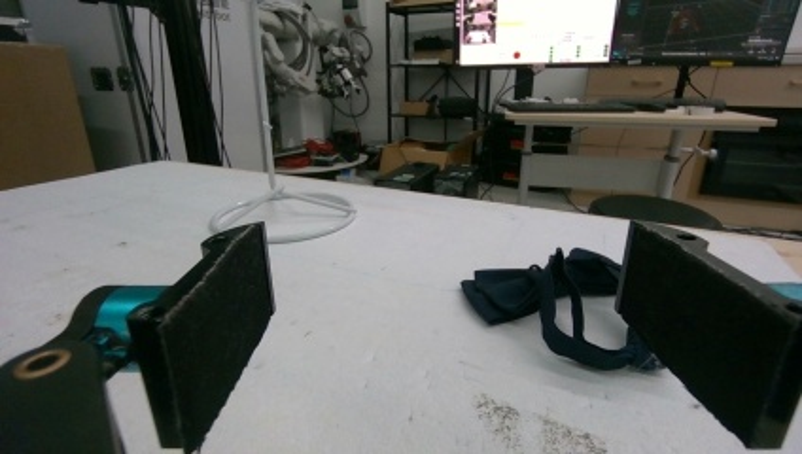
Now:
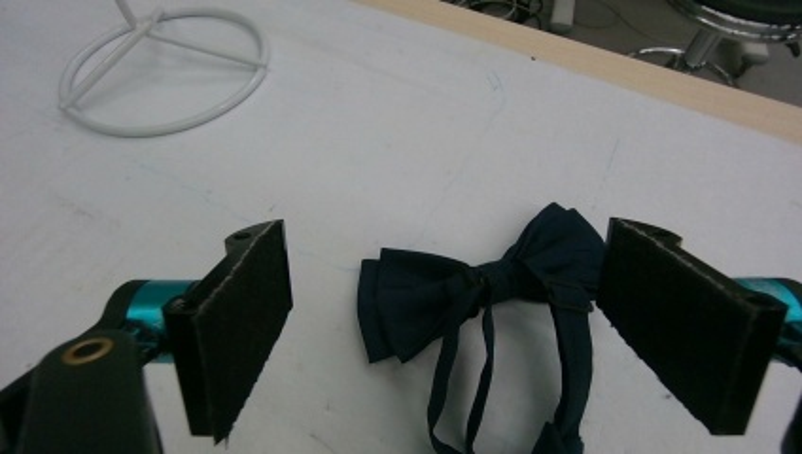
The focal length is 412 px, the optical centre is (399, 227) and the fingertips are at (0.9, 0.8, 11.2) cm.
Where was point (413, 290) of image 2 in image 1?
[507, 282]
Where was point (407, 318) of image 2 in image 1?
[508, 296]
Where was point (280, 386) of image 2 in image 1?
[426, 341]
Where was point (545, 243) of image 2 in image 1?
[577, 267]
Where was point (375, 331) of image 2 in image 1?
[488, 306]
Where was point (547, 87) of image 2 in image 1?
[548, 217]
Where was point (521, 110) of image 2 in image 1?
[535, 226]
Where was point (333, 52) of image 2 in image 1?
[398, 208]
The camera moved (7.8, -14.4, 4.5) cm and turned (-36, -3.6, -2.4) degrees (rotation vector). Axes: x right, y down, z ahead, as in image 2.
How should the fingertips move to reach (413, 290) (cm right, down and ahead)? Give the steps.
Match in image 1: (507, 282)
Lens distortion: small
With the camera's turn undone = (507, 282) rotated by (36, 3.6, 2.4) degrees = (555, 9)
Parallax in y = 9 - 290 = -281 px
Pixels from centre = 9 - 227 = -218 px
Depth = (focal length · move down - pixels from centre · move ahead) / parallax = (412 · (-14.4) - (-218) · 4.5) / (-281) = (-5932.8 - (-981)) / (-281) = -4951.8 / (-281) = 17.6 cm
Right of the camera = (x - centre x) · depth / focal length = (413 - 399) · 17.6 / 412 = 0.6 cm
Down from the camera = (y - centre y) · depth / focal length = (290 - 227) · 17.6 / 412 = 2.7 cm
From the fingertips = (right, down, depth) - fingertips = (0.6, 2.7, 17.6) - (0.9, 0.8, 11.2) = (-0.3, 1.9, 6.4) cm
Between the fingers? no
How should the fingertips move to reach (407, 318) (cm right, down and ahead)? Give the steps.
Match in image 1: (508, 296)
Lens distortion: small
With the camera's turn undone = (508, 296) rotated by (36, 3.6, 2.4) degrees = (552, 26)
Parallax in y = 26 - 318 = -292 px
Pixels from centre = 26 - 227 = -201 px
Depth = (focal length · move down - pixels from centre · move ahead) / parallax = (412 · (-14.4) - (-201) · 4.5) / (-292) = (-5932.8 - (-904.5)) / (-292) = -5028.3 / (-292) = 17.2 cm
Right of the camera = (x - centre x) · depth / focal length = (407 - 399) · 17.2 / 412 = 0.3 cm
Down from the camera = (y - centre y) · depth / focal length = (318 - 227) · 17.2 / 412 = 3.8 cm
From the fingertips = (right, down, depth) - fingertips = (0.3, 3.8, 17.2) - (0.9, 0.8, 11.2) = (-0.6, 3.0, 6.0) cm
Between the fingers? no
